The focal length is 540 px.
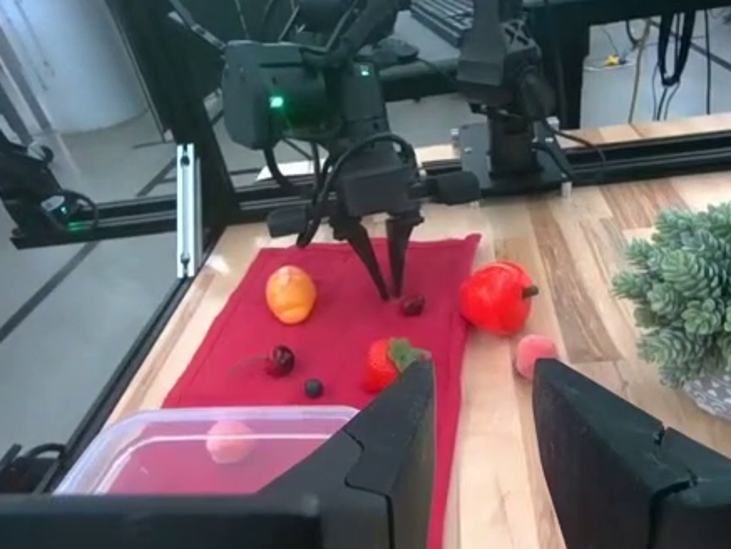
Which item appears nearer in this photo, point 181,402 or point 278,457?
point 278,457

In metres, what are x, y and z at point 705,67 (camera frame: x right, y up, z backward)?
(2.282, 1.396, -3.405)

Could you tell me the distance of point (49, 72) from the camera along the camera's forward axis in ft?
12.338

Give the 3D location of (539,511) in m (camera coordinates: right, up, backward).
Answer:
(0.102, -0.139, -0.305)

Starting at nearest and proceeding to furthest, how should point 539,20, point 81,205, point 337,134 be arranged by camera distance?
point 337,134, point 81,205, point 539,20

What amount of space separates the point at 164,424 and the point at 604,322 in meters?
0.331

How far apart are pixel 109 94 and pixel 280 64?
13.371ft

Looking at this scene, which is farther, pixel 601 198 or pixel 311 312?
pixel 601 198

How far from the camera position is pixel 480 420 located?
36.9cm

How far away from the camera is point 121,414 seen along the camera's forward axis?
1.474 ft

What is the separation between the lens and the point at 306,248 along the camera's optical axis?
0.611 metres

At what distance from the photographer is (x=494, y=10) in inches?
20.66

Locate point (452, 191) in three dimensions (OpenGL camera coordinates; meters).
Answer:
(0.077, 0.072, -0.471)

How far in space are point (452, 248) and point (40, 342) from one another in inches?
79.01

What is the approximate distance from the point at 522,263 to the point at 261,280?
10.46 inches

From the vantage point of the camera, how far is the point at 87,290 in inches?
92.92

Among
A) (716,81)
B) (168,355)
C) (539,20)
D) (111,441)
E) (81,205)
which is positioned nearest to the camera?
(111,441)

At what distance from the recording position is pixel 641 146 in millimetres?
647

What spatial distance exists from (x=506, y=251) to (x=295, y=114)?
0.816 feet

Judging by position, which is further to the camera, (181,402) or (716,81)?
(716,81)

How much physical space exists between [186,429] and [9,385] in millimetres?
1905

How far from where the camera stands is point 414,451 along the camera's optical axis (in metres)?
0.071

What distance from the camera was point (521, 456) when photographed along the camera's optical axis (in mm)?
339
